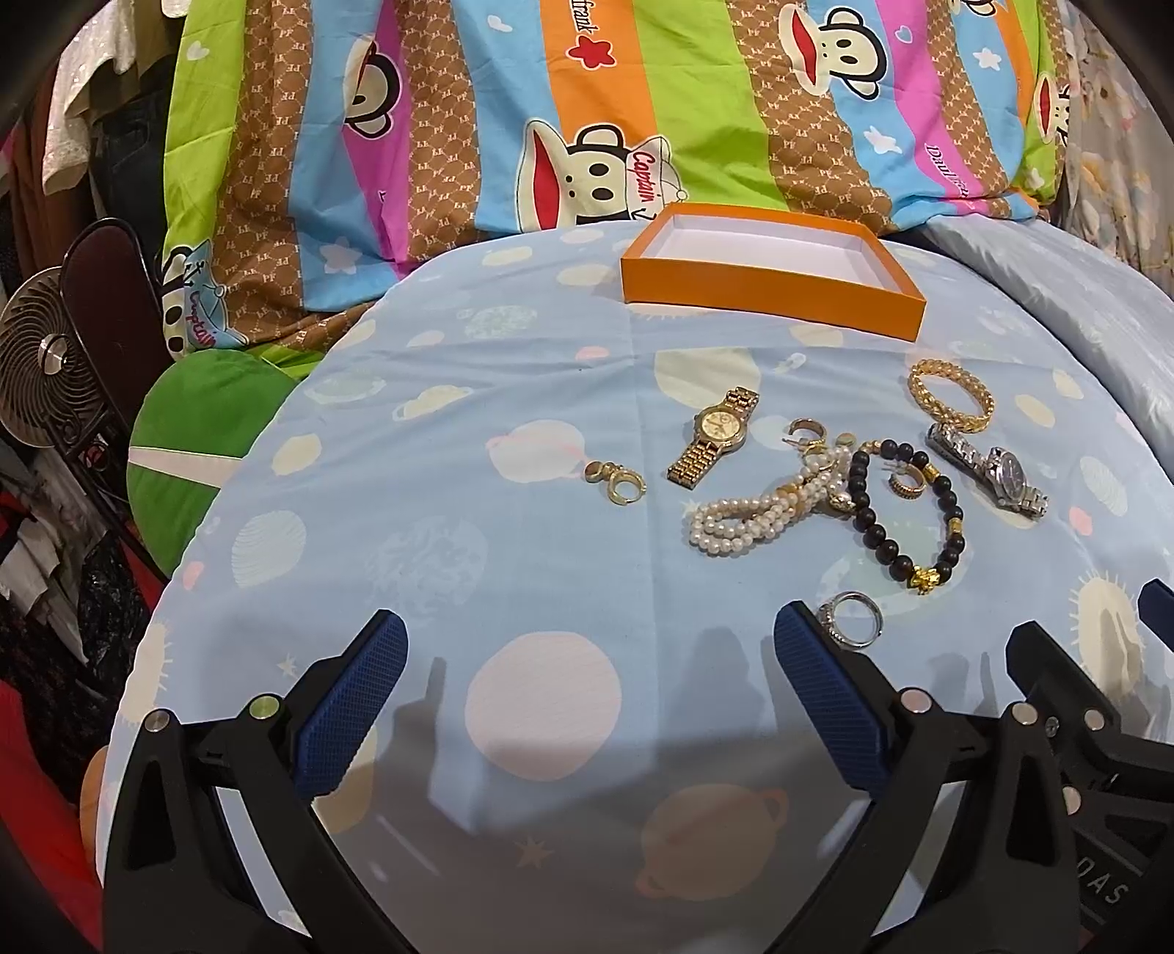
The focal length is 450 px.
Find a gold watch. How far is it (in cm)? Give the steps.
Pixel: (719, 428)
Edges: (694, 427), (736, 449)
Apparent size = sqrt((736 - 694)^2 + (449 - 427)^2) = 47 px
True size: about 2.0 cm
Depth = focal length * true size / apparent size = 450 * 2.0 / 47 = 19.1 cm
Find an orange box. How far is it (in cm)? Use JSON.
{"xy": [662, 266], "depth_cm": 27.2}
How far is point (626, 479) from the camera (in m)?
0.18
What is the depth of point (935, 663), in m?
0.11
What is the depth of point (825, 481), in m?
0.15
